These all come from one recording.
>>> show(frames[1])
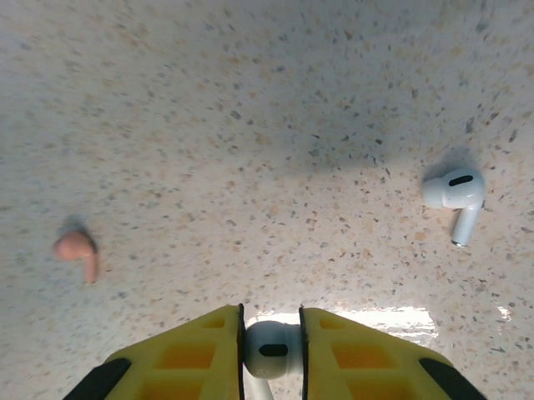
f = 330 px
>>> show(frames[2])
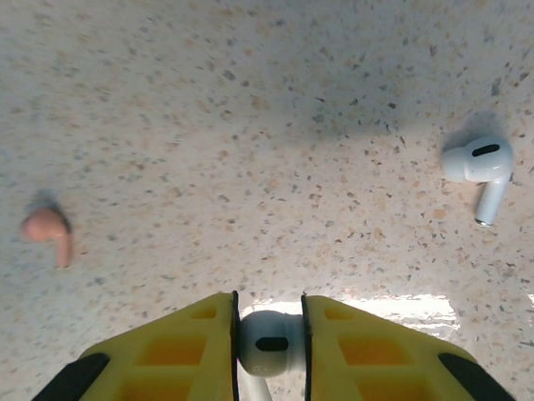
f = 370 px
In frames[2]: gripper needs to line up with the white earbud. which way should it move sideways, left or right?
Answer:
right
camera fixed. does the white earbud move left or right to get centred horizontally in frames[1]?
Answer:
left
